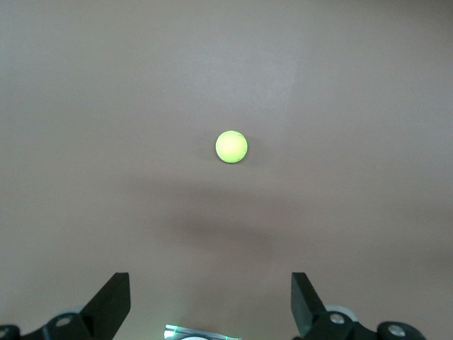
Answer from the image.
Depth-wise, along the approach, the tennis ball located at (231, 143) lies in front of the fingers by 39.4 cm.
Centering the tool tip on the tennis ball located at (231, 143) calls for a sideways translation of 1.6 cm to the right.
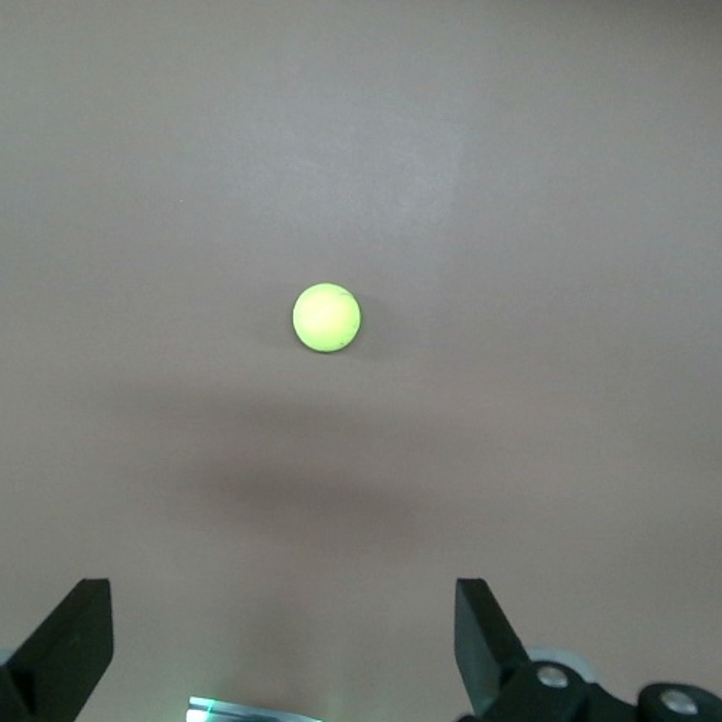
Depth-wise, along the approach, the tennis ball located at (325, 309) lies in front of the fingers by 39.5 cm.
Centering the tool tip on the tennis ball located at (325, 309) calls for a sideways translation of 1.3 cm to the right.
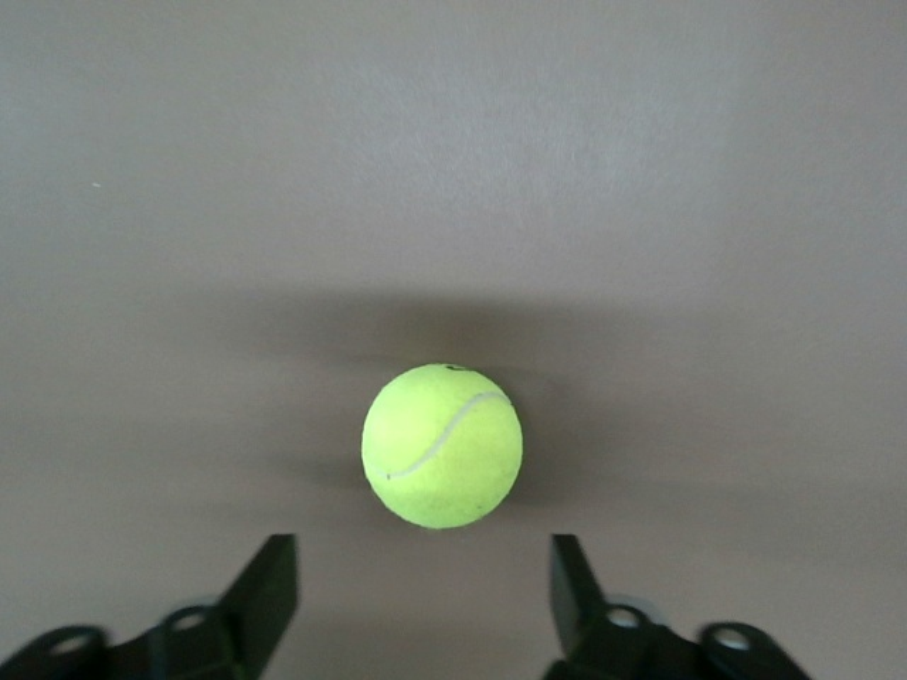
Depth-wise, along the approach, the tennis ball located at (442, 438) lies in front of the fingers by 4.8 cm.
Centering the tool tip on the tennis ball located at (442, 438) calls for a sideways translation of 0.5 cm to the right.
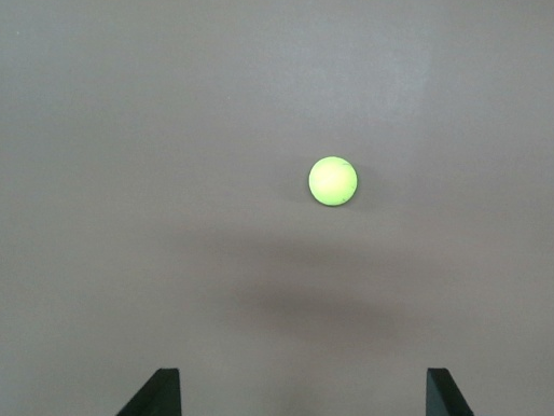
Depth-wise, along the approach, the tennis ball located at (333, 175) lies in front of the fingers by 39.6 cm.
Centering the tool tip on the tennis ball located at (333, 175) calls for a sideways translation of 1.3 cm to the right.
